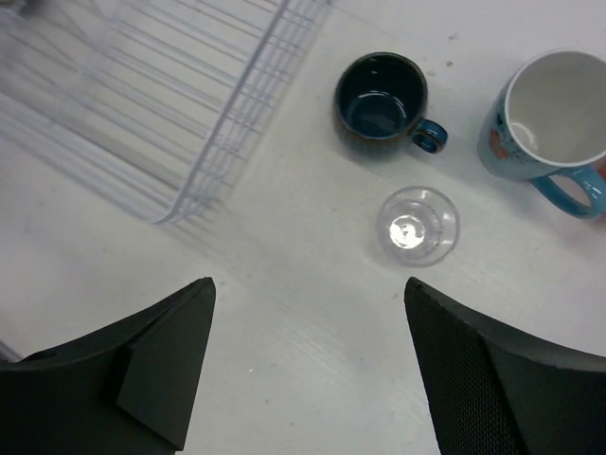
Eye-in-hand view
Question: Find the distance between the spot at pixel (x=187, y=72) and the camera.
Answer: About 38.9 cm

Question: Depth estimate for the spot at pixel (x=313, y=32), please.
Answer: About 37.5 cm

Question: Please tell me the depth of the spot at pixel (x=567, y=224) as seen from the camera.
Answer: About 33.5 cm

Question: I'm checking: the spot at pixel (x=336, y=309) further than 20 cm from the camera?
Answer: Yes

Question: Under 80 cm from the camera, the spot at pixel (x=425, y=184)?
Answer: Yes

